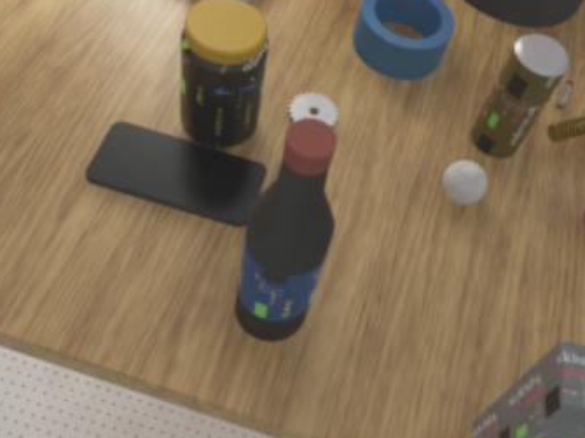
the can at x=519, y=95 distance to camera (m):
0.650
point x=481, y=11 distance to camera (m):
0.854
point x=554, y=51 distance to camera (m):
0.635
